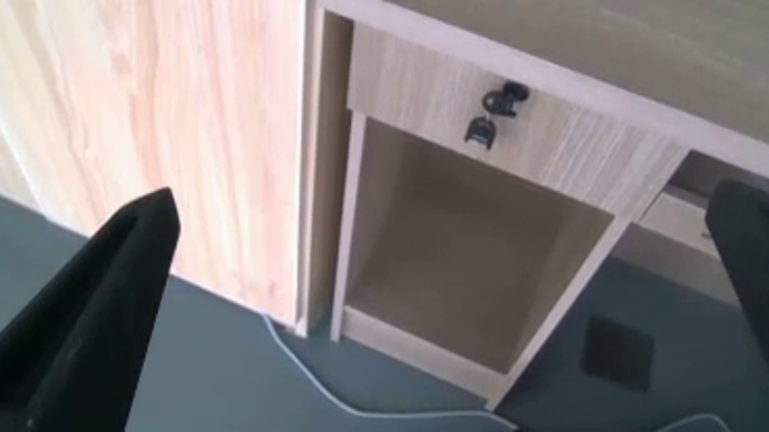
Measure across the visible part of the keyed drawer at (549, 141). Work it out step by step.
Physical size ≈ 28.9 cm
Edge pixels: (352, 67), (661, 184)
Apparent size = √((661 − 352)² + (184 − 67)²) = 330 px
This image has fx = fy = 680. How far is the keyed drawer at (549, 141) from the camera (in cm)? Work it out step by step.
Distance = focal length × physical size ÷ apparent size = 680 × 28.9 ÷ 330 = 59.6 cm
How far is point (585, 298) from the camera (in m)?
1.268
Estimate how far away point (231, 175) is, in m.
0.836
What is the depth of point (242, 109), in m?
0.716
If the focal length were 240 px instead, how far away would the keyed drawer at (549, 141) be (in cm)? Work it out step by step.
Distance = focal length × physical size ÷ apparent size = 240 × 28.9 ÷ 330 = 21.0 cm
